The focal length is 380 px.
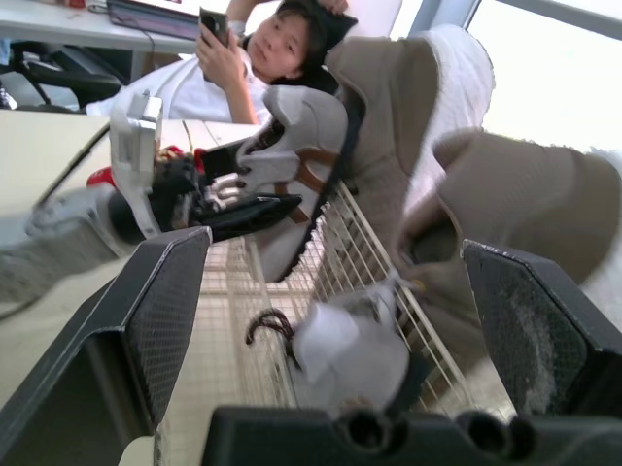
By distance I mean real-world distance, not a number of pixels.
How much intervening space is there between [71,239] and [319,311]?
19.8cm

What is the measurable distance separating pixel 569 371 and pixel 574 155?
0.422ft

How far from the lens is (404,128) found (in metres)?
0.26

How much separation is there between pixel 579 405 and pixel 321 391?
14.1 cm

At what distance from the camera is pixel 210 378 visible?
1.137 feet

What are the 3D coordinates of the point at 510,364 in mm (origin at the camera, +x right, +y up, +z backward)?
(42, -27, -79)

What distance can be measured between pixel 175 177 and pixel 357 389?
0.593 ft

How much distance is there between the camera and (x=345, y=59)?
266 millimetres

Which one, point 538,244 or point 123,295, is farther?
point 538,244

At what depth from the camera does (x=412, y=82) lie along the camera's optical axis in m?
0.25

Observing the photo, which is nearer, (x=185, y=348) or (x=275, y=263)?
(x=185, y=348)

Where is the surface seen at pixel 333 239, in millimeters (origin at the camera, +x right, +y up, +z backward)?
(17, -4, -311)

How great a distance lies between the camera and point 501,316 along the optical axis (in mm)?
83

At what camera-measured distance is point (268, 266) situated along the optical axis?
1.065 ft

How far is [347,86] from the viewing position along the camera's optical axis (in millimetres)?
265

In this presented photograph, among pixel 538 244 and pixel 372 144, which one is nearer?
pixel 538 244

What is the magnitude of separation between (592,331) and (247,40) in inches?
39.60

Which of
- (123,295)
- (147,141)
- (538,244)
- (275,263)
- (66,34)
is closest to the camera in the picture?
(123,295)

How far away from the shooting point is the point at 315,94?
26.7 cm

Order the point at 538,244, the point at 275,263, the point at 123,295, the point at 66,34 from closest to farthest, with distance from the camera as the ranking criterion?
the point at 123,295 → the point at 538,244 → the point at 275,263 → the point at 66,34

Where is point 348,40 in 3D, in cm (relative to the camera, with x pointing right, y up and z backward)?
(2.6, 13.9, -26.9)

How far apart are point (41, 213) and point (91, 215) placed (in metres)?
0.04

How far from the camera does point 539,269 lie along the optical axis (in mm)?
76
